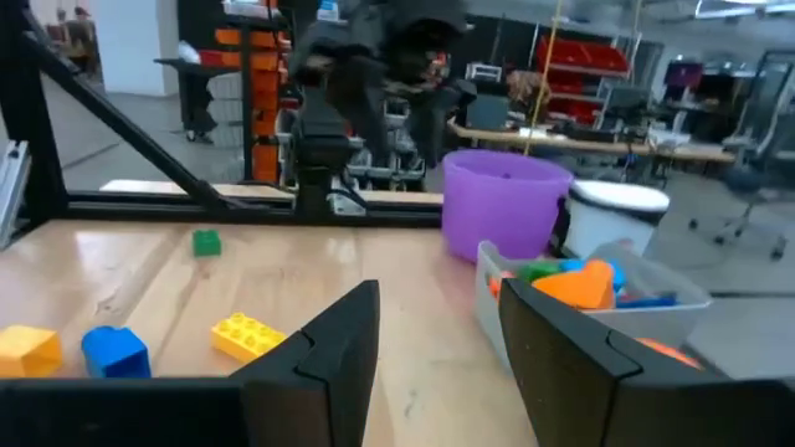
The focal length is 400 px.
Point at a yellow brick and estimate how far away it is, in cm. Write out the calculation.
Pixel: (244, 339)
Edge pixels: (236, 358), (255, 319)
Size in the image = sqrt((255 - 236)^2 + (358 - 319)^2) = 43 px
True size ≈ 3.5 cm
Depth = focal length * true size / size in the image = 400 * 3.5 / 43 = 32.6 cm
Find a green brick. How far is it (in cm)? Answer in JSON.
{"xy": [205, 236], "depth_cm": 51.1}
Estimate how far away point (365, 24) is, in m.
0.343
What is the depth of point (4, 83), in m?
0.477
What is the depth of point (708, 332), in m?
2.055
